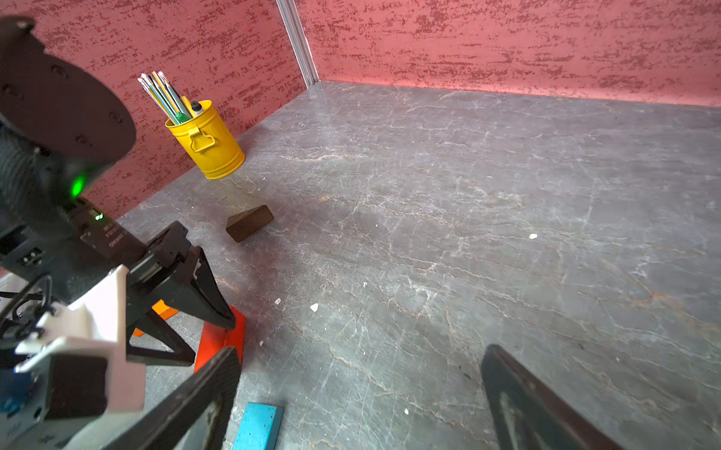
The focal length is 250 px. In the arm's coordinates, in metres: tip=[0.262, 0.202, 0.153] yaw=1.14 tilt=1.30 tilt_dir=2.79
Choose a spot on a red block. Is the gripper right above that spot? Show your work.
Red block: pixel (216, 338)
Spot straight below the gripper: (406, 437)
Offset right in the image: about -0.168 m
Offset up in the image: about 0.069 m
Image right, in the arm's axes = (cos(yaw), sin(yaw)) = (cos(1.14), sin(1.14)) = (0.418, 0.909)
Image up, in the arm's axes = (-sin(yaw), cos(yaw)) = (-0.909, 0.418)
Move = offset right * image right + offset up * image up = -0.168 * (0.418, 0.909) + 0.069 * (-0.909, 0.418) = (-0.133, -0.124) m
New position = tip + move = (0.262, 0.202) + (-0.133, -0.124) = (0.129, 0.078) m
Distance to move = sqrt((-0.133)^2 + (-0.124)^2) = 0.182 m
Lined up (within 0.02 m)? 0.182 >= 0.02, so no
